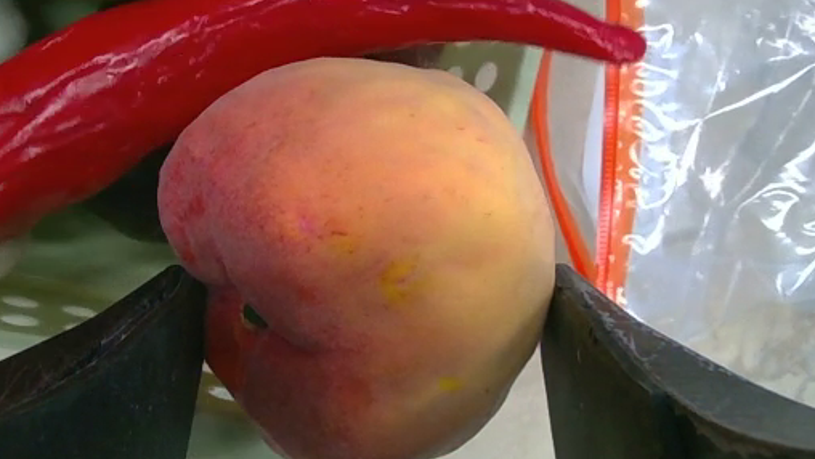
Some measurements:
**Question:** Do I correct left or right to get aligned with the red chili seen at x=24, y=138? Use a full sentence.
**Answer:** From the hand's current position, the red chili seen at x=24, y=138 is to the left.

